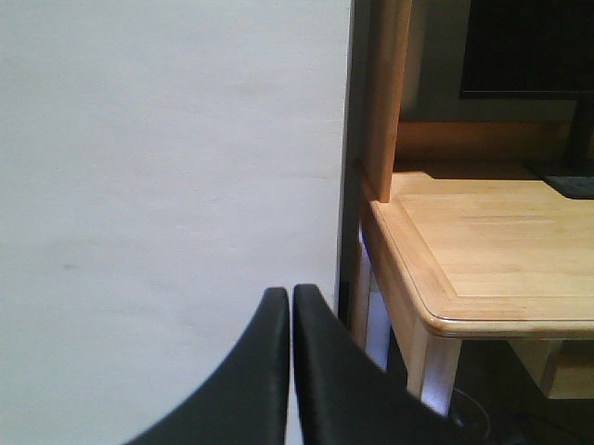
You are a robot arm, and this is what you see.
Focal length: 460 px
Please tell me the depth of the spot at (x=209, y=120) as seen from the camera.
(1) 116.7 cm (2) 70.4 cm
(2) 70.4 cm
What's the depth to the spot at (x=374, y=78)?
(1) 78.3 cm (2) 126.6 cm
(1) 78.3 cm
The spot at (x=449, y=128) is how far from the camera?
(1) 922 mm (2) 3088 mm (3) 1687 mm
(1) 922 mm
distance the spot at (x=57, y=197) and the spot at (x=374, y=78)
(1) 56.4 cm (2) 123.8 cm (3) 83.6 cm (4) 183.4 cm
(1) 56.4 cm
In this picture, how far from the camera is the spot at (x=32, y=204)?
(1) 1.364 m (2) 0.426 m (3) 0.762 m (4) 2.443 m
(3) 0.762 m
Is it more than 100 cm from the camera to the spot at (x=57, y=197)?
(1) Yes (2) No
(2) No
